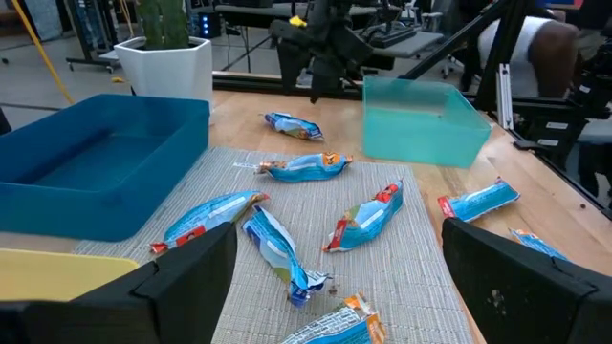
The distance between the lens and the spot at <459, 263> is 9.5 centimetres.
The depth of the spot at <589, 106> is 71.0 centimetres.
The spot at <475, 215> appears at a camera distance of 35.5 centimetres.
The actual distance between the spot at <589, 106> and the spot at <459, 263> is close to 88.2 centimetres.
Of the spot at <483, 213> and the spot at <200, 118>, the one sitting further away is the spot at <200, 118>.
